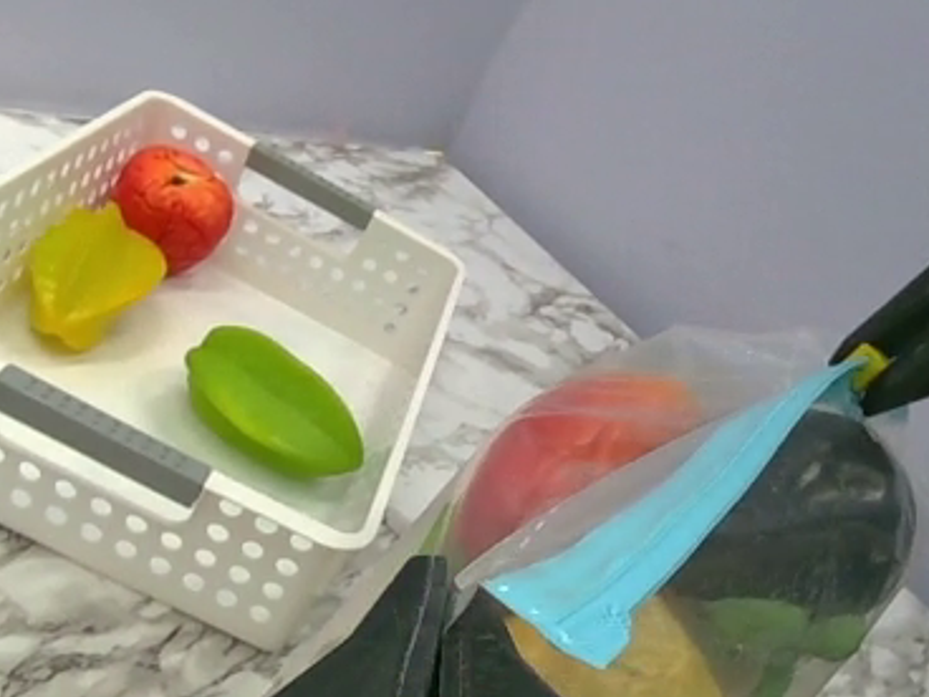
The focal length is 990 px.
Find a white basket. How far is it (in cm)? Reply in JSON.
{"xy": [84, 450], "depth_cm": 34.7}
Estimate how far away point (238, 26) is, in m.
0.728
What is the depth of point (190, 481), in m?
0.348
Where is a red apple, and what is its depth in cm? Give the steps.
Pixel: (167, 195)
Edge pixels: (134, 154), (214, 249)
Size in pixels = sqrt((214 - 134)**2 + (249 - 154)**2) = 124 px
Physical size ~ 6.4 cm
Distance = focal length * physical size / size in pixels = 990 * 6.4 / 124 = 51.1 cm
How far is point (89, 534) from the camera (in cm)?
38.4
